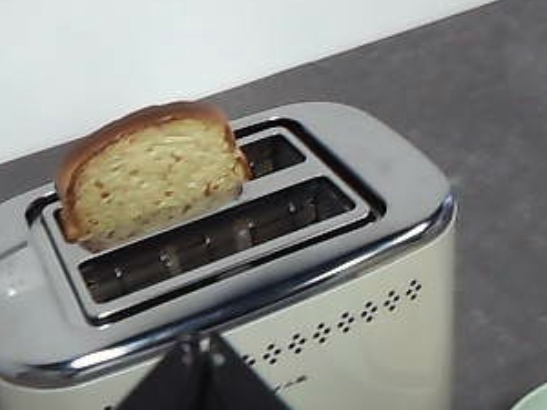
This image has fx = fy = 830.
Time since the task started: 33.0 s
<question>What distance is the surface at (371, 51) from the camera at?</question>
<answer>0.955 meters</answer>
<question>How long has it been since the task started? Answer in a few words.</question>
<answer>33.0 seconds</answer>
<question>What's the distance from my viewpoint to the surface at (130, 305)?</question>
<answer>0.379 meters</answer>
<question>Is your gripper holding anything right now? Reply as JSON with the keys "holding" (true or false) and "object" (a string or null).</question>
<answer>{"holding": false, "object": null}</answer>
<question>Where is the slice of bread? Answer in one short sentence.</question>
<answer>The slice of bread is in the rear slot of the toaster.</answer>
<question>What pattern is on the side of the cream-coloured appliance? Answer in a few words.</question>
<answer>A row of small dark dot clusters</answer>
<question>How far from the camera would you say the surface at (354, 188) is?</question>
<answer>0.441 meters</answer>
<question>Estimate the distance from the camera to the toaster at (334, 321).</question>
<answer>0.399 meters</answer>
